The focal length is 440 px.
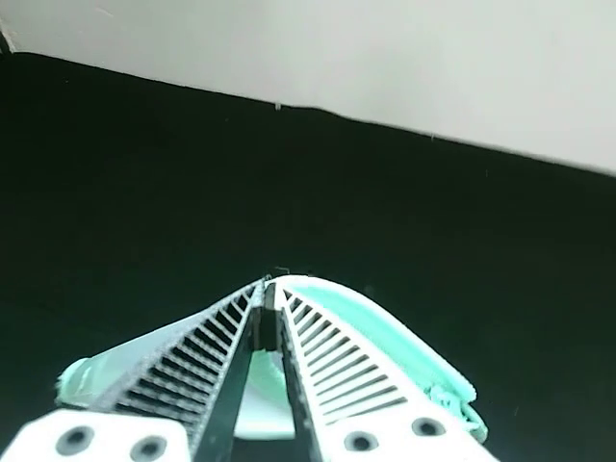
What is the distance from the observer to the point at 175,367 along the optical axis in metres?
0.092

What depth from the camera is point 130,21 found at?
0.417 m

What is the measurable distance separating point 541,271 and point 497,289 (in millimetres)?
41

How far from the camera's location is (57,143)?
0.359m

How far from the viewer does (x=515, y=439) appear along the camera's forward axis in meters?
0.290

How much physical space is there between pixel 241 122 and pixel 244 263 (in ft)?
0.424

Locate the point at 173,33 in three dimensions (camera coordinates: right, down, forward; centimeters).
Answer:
(-11.8, -18.3, 42.0)

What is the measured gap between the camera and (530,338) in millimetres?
318

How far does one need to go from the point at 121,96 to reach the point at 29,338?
209 mm

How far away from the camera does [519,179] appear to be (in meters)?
0.374

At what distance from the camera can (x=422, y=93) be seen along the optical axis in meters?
0.418

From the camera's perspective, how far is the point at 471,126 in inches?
16.58

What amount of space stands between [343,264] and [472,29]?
245 mm

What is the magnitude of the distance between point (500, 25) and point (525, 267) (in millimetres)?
211

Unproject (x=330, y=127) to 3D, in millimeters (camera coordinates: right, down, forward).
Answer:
(29, -87, 387)

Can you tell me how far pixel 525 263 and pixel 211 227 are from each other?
245mm

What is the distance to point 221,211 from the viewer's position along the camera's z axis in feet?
1.127

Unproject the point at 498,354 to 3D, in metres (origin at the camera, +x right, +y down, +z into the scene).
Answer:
(0.142, 0.092, 0.312)

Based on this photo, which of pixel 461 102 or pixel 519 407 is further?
pixel 461 102
